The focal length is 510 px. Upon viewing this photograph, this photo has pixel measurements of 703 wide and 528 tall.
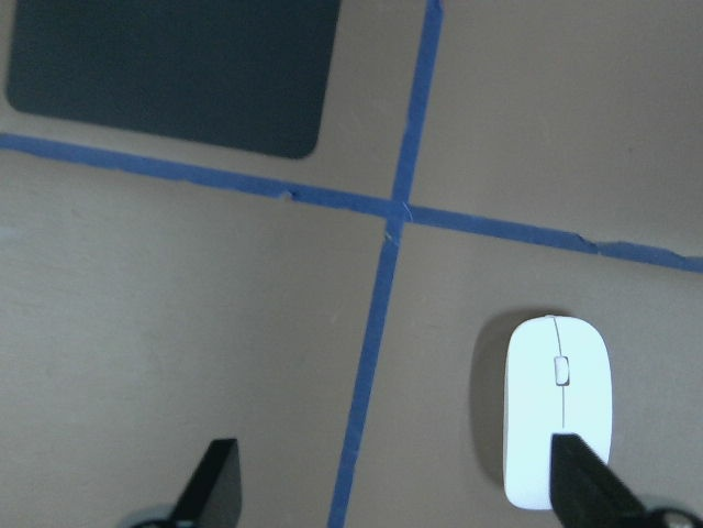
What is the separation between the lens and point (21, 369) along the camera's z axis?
11.09 inches

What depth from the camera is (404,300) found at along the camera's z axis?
0.283 metres

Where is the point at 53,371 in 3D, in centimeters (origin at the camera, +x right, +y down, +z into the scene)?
(-17.0, 6.2, 28.2)

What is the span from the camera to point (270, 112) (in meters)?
0.269

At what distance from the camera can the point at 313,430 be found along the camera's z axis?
291mm

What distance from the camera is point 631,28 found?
0.883 feet

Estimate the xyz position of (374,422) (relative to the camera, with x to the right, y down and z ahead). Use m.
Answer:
(0.009, 0.093, 0.291)

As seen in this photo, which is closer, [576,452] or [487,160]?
[576,452]

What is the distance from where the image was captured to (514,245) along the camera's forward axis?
28.1 cm

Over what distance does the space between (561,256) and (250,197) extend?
17.4 cm

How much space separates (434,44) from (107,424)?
0.276 m

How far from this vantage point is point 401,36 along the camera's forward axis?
10.48 inches

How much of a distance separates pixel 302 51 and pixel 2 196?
7.00 inches

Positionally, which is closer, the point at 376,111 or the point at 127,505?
the point at 376,111

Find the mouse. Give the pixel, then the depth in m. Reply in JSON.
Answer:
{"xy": [557, 413], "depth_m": 0.263}

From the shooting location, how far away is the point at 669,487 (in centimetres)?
30.1

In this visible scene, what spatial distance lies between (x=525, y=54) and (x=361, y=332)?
0.174 metres

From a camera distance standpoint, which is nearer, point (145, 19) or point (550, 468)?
point (550, 468)
